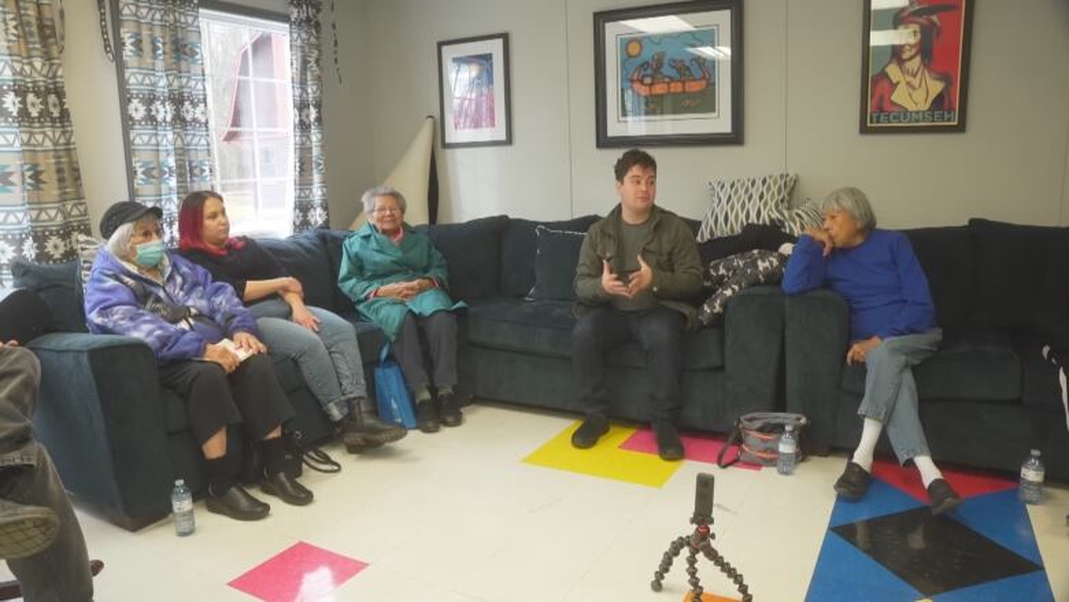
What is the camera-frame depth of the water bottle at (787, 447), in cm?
280.7
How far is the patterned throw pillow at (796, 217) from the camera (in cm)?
351.8
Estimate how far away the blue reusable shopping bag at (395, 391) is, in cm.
340.2
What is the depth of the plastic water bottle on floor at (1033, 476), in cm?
251.8
